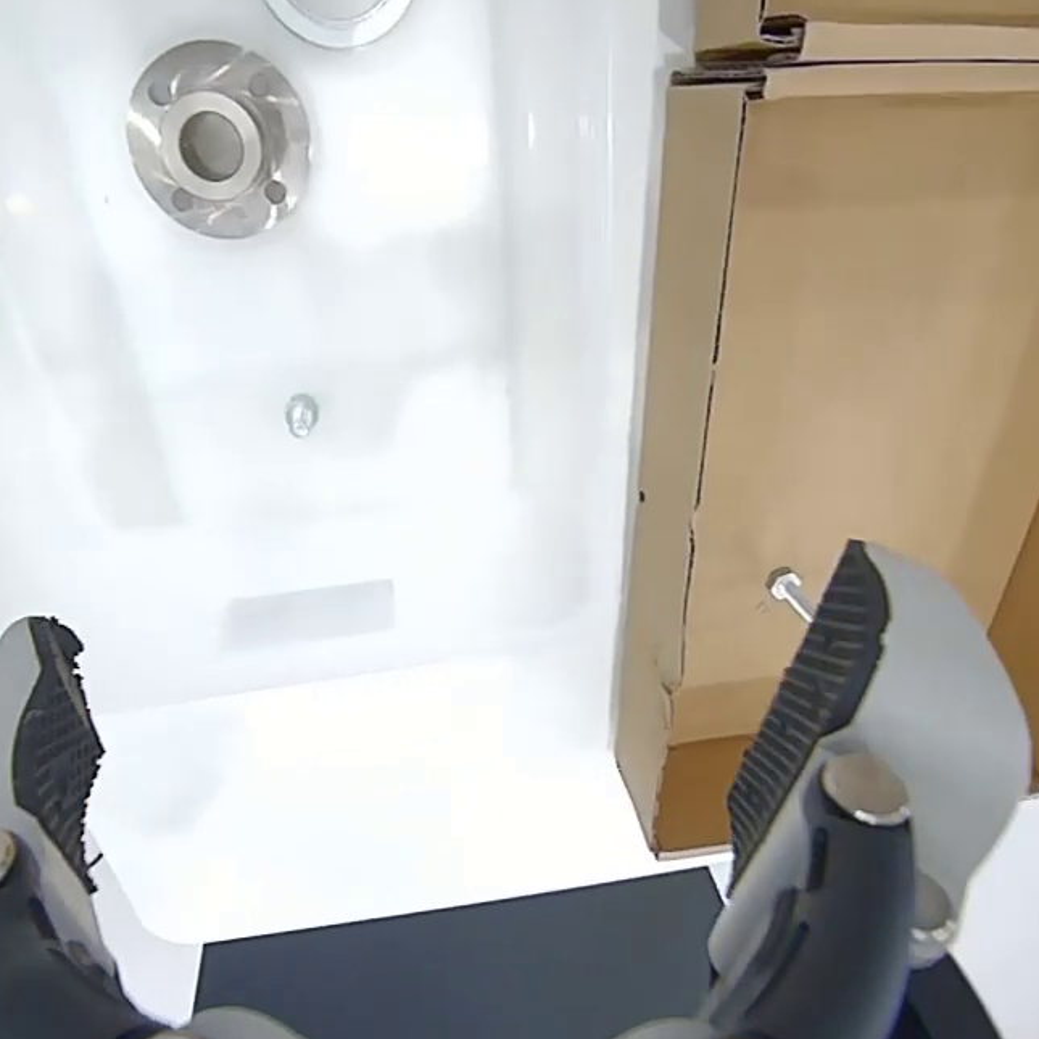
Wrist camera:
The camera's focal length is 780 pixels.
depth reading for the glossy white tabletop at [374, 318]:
28.3 centimetres
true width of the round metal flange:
5.6 centimetres
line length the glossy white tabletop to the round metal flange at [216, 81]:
8.7 centimetres
